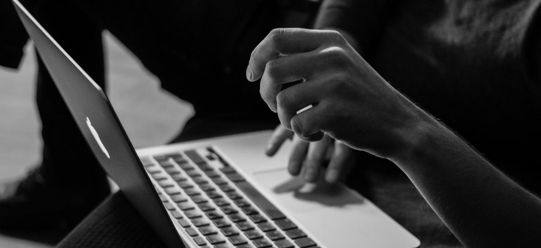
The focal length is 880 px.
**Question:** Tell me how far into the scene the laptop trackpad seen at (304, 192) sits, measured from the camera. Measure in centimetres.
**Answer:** 101.1

